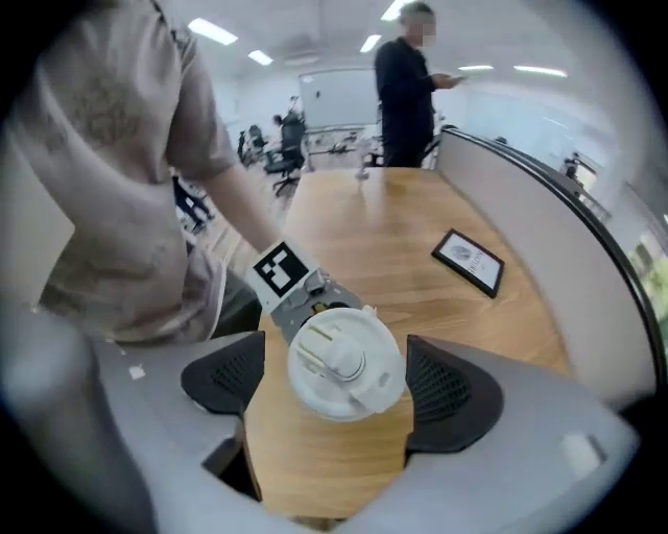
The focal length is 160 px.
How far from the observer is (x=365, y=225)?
19.30 inches

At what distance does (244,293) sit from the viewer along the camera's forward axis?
0.450 m

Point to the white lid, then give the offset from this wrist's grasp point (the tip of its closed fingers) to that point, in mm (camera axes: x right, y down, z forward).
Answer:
[341,359], offset (13, 10, -17)

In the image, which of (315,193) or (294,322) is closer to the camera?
(294,322)

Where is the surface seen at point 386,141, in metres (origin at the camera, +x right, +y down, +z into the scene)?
(0.369, -0.814, 0.886)

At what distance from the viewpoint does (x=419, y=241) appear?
42.8cm

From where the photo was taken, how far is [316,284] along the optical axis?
0.202m

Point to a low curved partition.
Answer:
[522, 176]

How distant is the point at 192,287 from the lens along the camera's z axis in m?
0.289

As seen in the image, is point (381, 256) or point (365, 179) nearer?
point (381, 256)

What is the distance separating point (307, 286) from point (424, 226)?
450 millimetres

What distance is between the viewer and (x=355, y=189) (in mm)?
656

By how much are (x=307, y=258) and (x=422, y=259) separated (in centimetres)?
33.0

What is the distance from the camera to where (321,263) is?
16.20 inches

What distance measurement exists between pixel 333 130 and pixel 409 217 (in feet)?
9.520

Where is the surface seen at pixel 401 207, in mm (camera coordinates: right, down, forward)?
(259, -202, 545)

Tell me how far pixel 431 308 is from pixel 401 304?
6.9 cm

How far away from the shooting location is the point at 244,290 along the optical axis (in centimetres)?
45.5

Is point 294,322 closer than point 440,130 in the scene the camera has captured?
Yes
